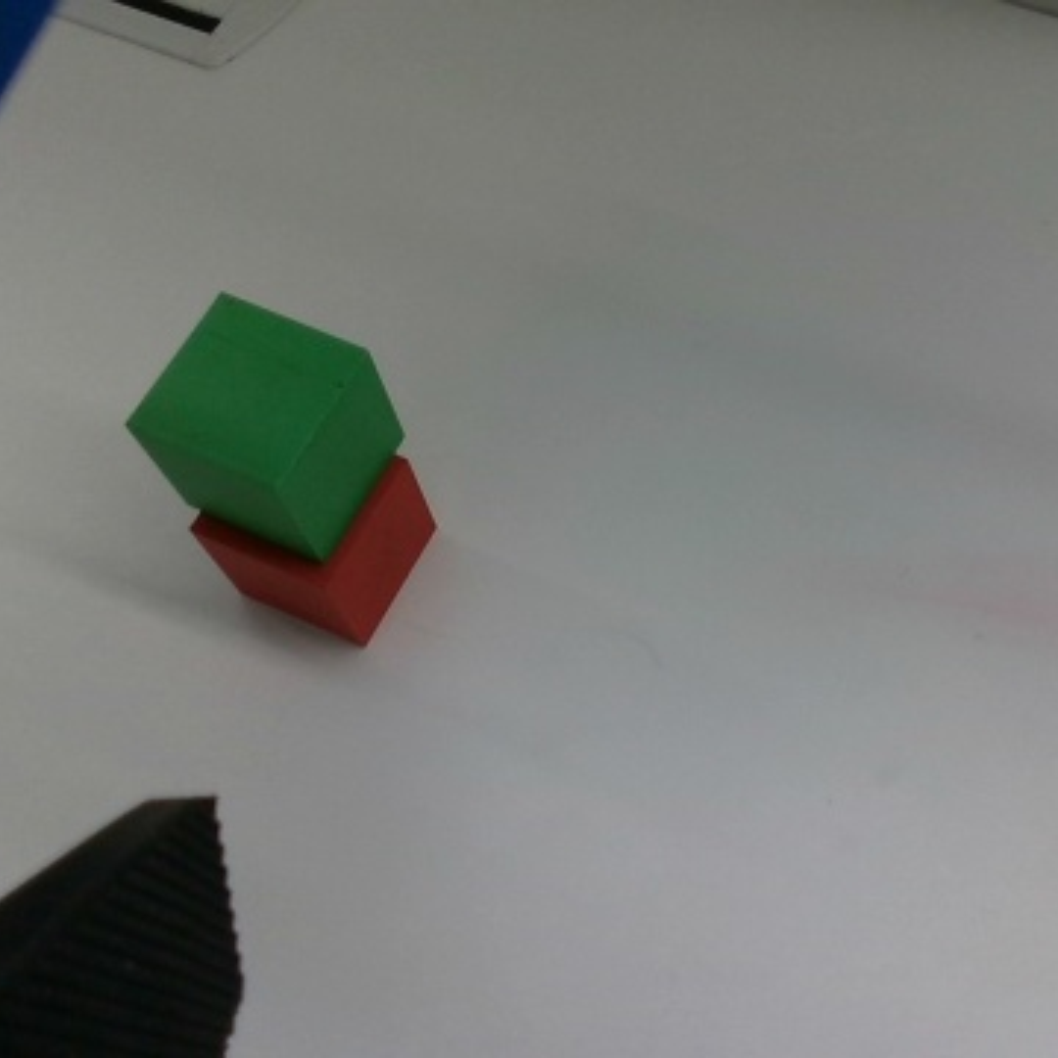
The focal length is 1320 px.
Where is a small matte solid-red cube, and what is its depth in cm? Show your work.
Pixel: (336, 592)
Edges: (241, 592), (430, 536)
Apparent size = √((430 - 241)² + (592 - 536)²) = 197 px
True size ≈ 6.5 cm
Depth = focal length × true size / apparent size = 1320 × 6.5 / 197 = 43.6 cm
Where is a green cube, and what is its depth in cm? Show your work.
Pixel: (263, 424)
Edges: (172, 361), (371, 486)
Apparent size = √((371 - 172)² + (486 - 361)²) = 235 px
True size ≈ 6.8 cm
Depth = focal length × true size / apparent size = 1320 × 6.8 / 235 = 38.2 cm
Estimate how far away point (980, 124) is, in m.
0.541
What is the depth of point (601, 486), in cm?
47.1
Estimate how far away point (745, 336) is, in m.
0.498
